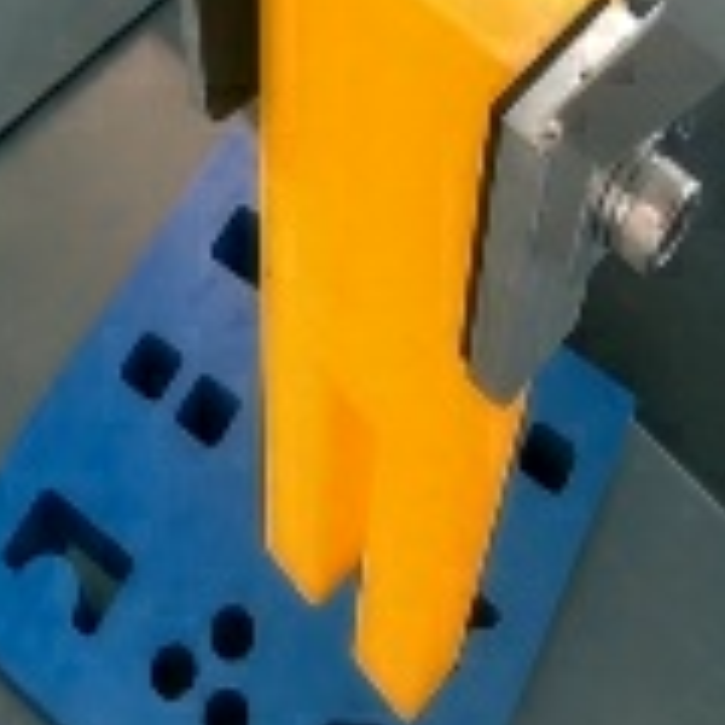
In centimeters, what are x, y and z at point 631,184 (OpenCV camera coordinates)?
(3.1, -1.6, 11.1)

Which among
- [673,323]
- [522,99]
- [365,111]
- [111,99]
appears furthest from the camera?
[111,99]

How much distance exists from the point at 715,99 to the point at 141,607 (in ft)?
0.96

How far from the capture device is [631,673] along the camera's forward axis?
44.0 cm

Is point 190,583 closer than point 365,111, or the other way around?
point 365,111

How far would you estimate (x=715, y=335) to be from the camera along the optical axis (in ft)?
1.46

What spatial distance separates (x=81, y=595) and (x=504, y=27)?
1.074 ft

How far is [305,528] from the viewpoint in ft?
0.73

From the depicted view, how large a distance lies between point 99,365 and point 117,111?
17.0cm

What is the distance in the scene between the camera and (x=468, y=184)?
5.16 inches

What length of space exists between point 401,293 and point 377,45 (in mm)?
32

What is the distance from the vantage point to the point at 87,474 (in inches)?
16.17

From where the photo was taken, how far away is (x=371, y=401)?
0.574ft

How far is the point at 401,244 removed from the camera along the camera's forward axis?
0.15 metres

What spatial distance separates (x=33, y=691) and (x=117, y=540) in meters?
0.06

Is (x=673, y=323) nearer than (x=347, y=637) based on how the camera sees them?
No

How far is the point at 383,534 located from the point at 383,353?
0.137 feet

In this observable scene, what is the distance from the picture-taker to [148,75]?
1.868 ft

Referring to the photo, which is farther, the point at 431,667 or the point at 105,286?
the point at 105,286

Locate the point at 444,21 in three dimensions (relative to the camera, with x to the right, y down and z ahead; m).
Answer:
(0.010, -0.033, 0.122)

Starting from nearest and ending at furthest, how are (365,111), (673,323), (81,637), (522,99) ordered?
(522,99) → (365,111) → (81,637) → (673,323)

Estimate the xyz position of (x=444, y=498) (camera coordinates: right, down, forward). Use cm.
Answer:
(1.5, 1.9, 17.6)

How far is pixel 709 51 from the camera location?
0.10 meters
